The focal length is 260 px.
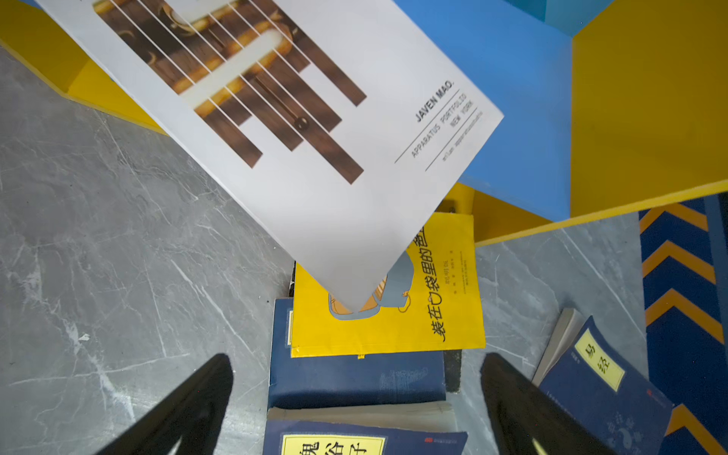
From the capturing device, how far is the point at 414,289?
0.281 meters

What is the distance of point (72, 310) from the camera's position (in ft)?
0.783

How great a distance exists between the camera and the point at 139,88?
138 millimetres

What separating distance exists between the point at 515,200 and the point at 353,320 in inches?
7.07

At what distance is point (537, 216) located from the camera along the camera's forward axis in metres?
0.250

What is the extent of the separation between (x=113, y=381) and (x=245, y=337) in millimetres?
114

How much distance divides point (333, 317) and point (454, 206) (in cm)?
21.6

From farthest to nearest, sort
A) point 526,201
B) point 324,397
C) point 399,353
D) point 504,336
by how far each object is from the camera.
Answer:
1. point 504,336
2. point 399,353
3. point 324,397
4. point 526,201

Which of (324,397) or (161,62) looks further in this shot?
(324,397)

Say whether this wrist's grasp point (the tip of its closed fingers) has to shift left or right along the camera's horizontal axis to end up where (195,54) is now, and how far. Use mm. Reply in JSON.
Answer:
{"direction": "left", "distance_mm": 91}

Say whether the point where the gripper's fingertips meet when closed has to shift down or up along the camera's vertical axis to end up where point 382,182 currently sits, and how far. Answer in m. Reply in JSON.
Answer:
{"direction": "up", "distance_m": 0.072}

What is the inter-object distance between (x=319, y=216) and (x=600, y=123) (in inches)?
9.92

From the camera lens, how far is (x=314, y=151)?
0.151 meters

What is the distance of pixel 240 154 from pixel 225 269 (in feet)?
0.579

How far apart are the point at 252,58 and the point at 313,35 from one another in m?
0.043

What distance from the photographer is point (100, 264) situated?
251 mm

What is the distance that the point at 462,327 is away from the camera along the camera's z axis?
0.919ft

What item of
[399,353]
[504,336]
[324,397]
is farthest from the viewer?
[504,336]

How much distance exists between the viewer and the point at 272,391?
0.783 feet

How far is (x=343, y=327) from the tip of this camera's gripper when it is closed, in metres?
0.163

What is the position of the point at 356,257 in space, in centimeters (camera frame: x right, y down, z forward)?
(0.1, 1.9, 14.4)

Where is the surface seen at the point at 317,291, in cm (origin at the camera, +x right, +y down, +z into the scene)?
(-3.7, 6.6, 25.4)

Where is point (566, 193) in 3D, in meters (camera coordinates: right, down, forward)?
(0.185, -0.022, 0.223)

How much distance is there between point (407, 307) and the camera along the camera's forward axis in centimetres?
27.2

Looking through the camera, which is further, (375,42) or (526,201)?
(526,201)

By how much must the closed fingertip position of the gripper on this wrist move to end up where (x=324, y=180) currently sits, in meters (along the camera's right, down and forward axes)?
(-0.017, -0.072, 0.054)

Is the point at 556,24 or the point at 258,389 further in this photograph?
the point at 556,24
